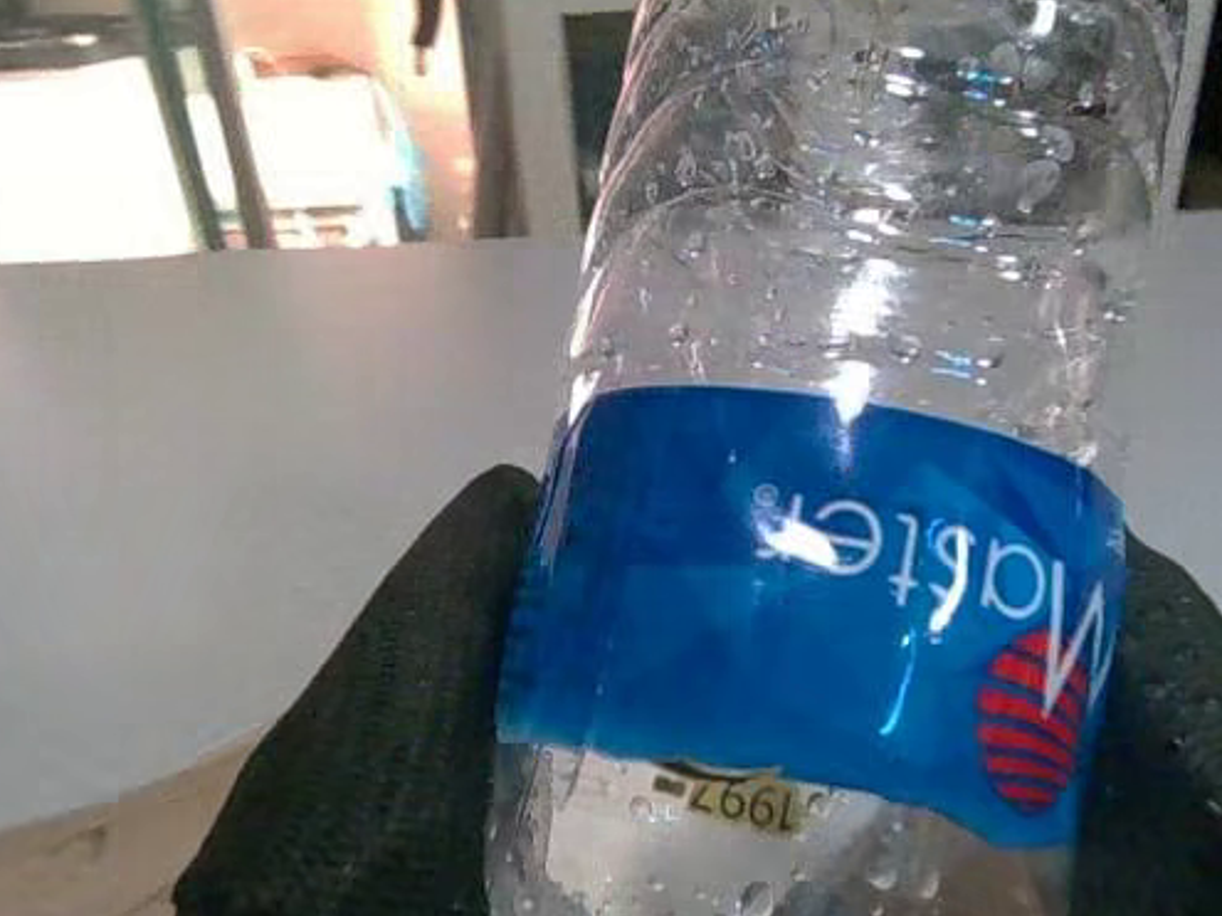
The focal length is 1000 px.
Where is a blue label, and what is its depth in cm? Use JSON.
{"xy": [796, 583], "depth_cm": 6.4}
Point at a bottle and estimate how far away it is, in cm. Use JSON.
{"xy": [810, 643], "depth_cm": 6.3}
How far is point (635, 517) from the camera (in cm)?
6.9
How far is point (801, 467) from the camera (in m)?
0.066
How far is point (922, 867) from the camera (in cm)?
6.5
